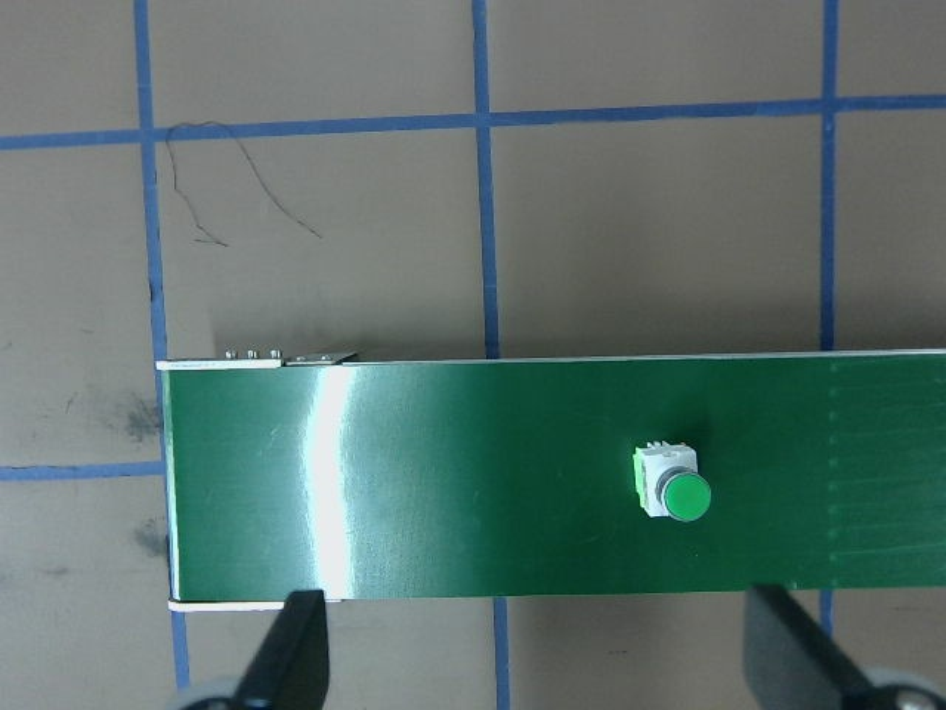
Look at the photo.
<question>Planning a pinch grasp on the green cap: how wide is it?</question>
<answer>0.025 meters</answer>
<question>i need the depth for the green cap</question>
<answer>0.381 meters</answer>
